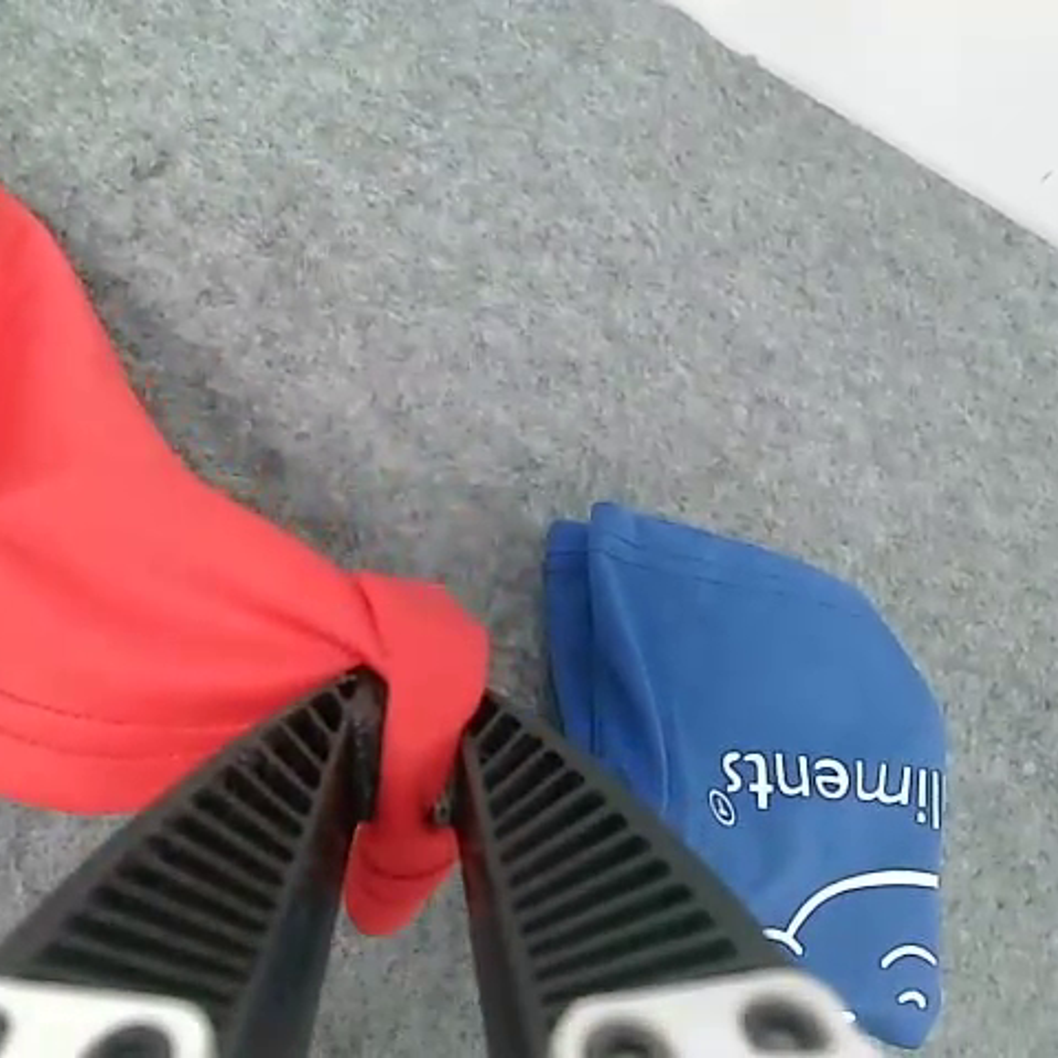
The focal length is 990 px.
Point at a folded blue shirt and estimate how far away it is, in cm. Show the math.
Position in the image: (761, 706)
Opposite edges: (569, 521), (940, 888)
Apparent size = √((940 − 569)² + (888 − 521)²) = 522 px
Actual size ≈ 17.6 cm
Distance = focal length × actual size ÷ apparent size = 990 × 17.6 ÷ 522 = 33.4 cm
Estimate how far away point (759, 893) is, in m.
0.324
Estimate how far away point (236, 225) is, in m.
0.348
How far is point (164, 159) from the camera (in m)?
0.345
